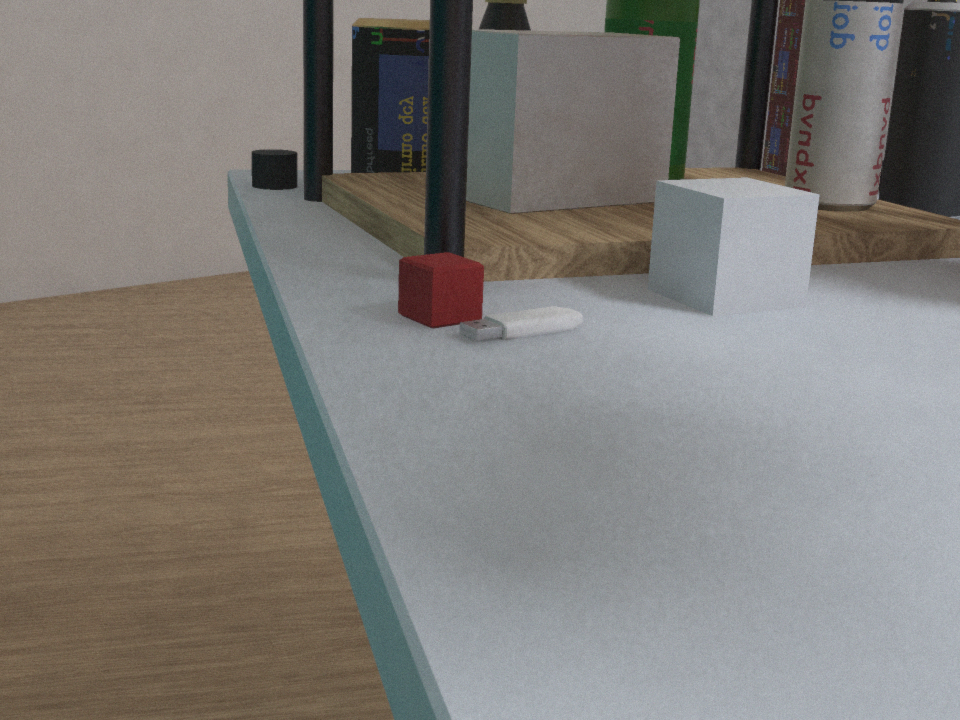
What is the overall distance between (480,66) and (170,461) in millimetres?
1512

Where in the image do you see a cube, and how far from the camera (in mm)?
(732,244), 501 mm

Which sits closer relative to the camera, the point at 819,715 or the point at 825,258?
the point at 819,715

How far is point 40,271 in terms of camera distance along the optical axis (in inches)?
118.71

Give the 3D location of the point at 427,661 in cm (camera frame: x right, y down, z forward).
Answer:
(-1.0, 5.9, 23.5)

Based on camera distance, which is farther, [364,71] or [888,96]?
[364,71]

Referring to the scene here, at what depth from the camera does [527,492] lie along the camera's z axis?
31.7 cm

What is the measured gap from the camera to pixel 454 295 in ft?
1.545

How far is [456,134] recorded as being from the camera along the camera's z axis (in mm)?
518

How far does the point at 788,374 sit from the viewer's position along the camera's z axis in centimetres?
43.0

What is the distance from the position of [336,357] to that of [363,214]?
0.808 ft

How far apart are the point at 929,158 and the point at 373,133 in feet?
1.156

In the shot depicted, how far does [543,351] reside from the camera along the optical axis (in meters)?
0.446

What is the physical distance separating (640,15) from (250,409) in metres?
1.690

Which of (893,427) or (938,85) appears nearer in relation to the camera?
(893,427)

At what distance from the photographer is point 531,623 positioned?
0.251 metres

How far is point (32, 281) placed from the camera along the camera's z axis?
3.008 metres

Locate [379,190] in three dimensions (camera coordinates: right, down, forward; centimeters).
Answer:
(-5.9, -9.9, 69.5)

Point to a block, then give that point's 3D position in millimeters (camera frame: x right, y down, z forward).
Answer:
(440, 289), at (-15, -28, 466)
